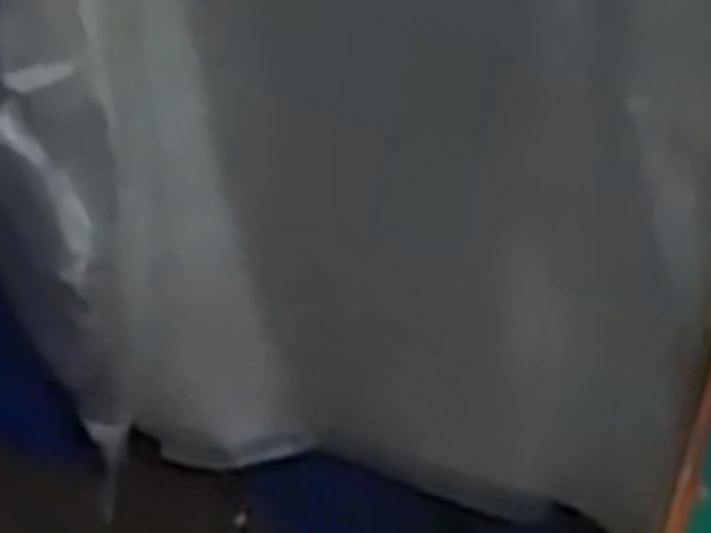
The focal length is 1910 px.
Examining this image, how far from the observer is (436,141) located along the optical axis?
1391 mm

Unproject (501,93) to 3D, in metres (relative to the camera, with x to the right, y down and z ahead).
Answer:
(0.102, -0.120, 1.323)

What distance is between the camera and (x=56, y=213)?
4.583ft

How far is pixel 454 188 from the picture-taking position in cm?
140.1

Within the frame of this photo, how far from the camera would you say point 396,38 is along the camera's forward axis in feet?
4.472

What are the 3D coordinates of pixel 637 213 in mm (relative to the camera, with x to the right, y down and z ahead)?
(191, -36, 1289)

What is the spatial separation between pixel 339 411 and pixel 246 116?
240 mm

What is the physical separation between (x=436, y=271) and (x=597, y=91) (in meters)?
0.243

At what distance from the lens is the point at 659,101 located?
3.960 feet

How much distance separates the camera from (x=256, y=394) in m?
1.521

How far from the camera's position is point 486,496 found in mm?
1411

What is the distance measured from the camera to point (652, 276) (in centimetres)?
131.1

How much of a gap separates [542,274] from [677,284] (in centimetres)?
11.6

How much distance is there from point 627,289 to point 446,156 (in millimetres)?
168

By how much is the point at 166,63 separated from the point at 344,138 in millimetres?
145

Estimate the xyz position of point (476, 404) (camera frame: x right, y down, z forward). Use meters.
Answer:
(0.092, 0.104, 1.441)

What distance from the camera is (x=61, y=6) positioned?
139.0 cm
